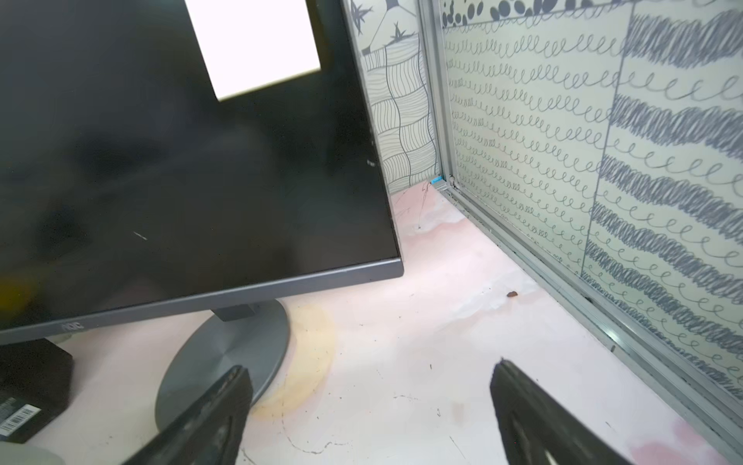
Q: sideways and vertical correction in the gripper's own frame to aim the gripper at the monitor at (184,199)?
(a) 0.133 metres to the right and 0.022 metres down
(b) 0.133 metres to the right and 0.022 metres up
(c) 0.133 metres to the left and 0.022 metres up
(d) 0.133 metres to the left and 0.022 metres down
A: (c)
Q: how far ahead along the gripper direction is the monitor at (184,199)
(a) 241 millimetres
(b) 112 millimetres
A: (b)
